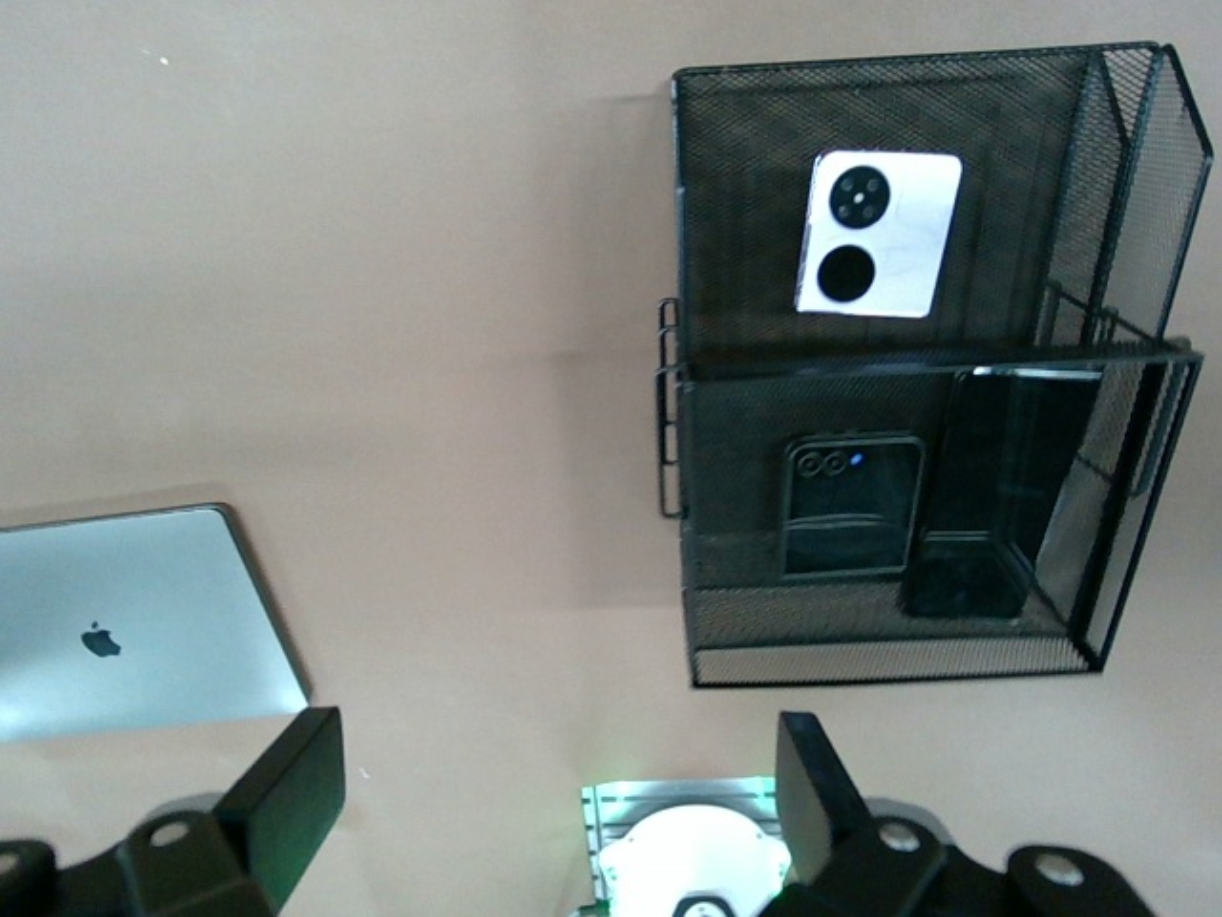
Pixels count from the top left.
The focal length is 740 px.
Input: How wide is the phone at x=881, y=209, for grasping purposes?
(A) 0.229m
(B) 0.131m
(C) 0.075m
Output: C
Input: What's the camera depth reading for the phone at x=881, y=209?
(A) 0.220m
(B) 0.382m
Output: B
